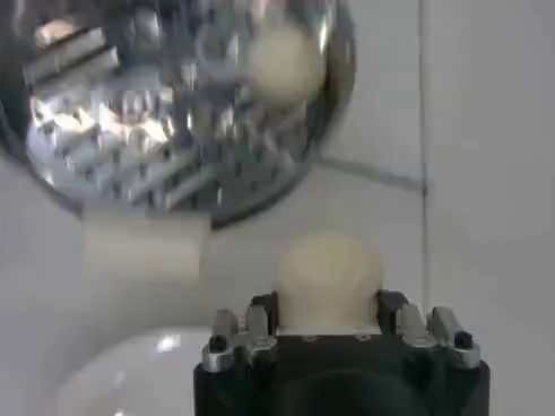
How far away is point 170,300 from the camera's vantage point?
0.444 metres

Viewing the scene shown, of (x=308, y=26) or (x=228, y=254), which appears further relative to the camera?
(x=228, y=254)

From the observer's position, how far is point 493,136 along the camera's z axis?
1.869 ft

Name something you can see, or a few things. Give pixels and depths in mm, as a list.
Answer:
- steel steamer basket (172, 103): 343 mm

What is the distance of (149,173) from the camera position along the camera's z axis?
0.326 meters

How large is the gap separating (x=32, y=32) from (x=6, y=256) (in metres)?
0.241

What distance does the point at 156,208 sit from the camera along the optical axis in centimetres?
32.0

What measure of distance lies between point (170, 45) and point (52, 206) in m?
0.238

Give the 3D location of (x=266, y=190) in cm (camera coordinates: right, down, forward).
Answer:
(-0.9, -1.6, 33.6)

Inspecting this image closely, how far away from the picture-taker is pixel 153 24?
0.356 meters

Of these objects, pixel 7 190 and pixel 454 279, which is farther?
pixel 454 279

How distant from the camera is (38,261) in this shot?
0.432m

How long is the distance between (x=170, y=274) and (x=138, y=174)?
101 mm

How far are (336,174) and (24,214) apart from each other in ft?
1.250

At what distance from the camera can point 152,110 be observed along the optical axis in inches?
13.30

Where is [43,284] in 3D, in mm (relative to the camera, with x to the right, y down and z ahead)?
(-258, 85, 428)

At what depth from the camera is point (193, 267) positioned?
0.273 m

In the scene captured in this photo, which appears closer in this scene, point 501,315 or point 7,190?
point 7,190
